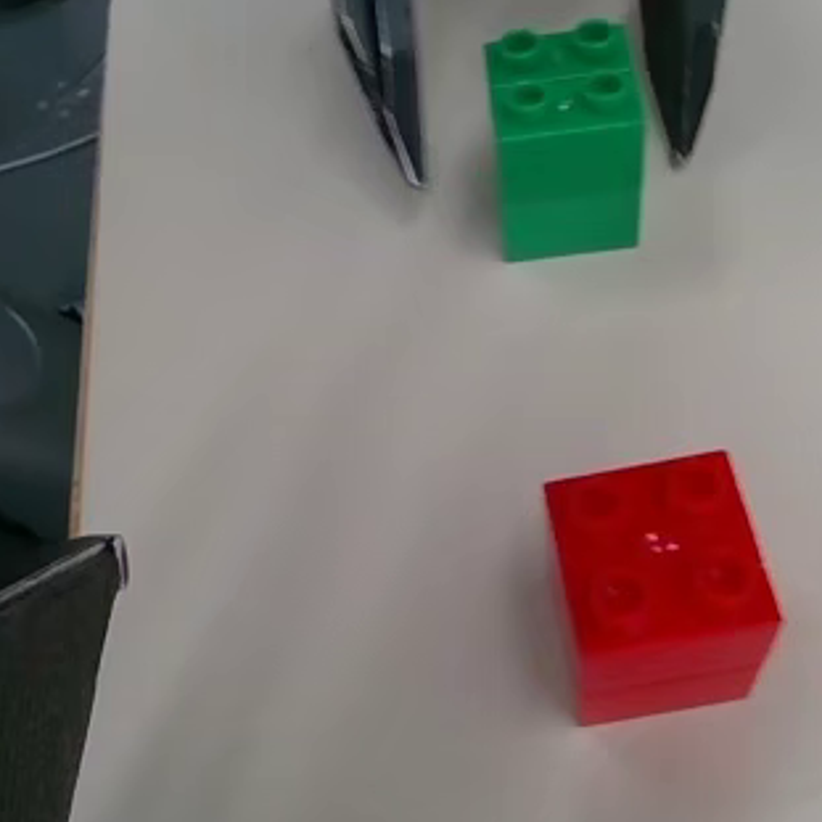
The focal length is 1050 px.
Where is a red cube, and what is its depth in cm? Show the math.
Position in the image: (659, 580)
Edge pixels: (563, 604), (766, 569)
Span in the image = sqrt((766 - 563)^2 + (604 - 569)^2) = 206 px
Actual span: about 3.1 cm
Distance from the camera = focal length * actual span / span in the image = 1050 * 3.1 / 206 = 15.8 cm
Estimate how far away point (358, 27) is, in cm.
23.2
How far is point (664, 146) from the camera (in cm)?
25.4
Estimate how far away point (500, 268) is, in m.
0.245
